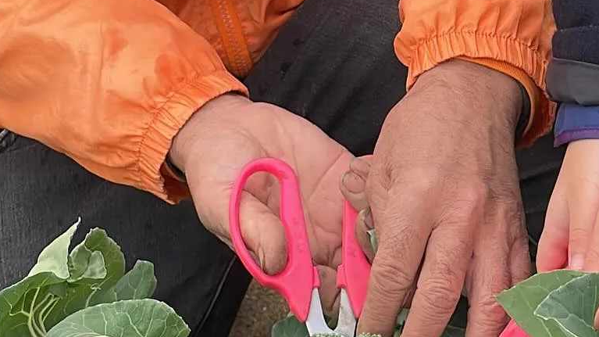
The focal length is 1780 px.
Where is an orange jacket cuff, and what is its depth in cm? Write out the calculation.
Location: (496, 60)
Edges: (426, 39), (554, 104)
Size in pixels = √((554 − 426)² + (104 − 39)²) = 144 px
True size ≈ 9.3 cm
Depth = focal length × true size ÷ size in pixels = 1780 × 9.3 ÷ 144 = 115.0 cm
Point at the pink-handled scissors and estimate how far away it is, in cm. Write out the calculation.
Location: (301, 257)
Edges: (243, 167), (355, 331)
Size in pixels = √((355 − 243)² + (331 − 167)²) = 199 px
True size ≈ 11.7 cm
Depth = focal length × true size ÷ size in pixels = 1780 × 11.7 ÷ 199 = 104.7 cm
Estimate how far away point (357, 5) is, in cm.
136.8
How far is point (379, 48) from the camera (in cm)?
136.8
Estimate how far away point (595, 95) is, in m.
1.027
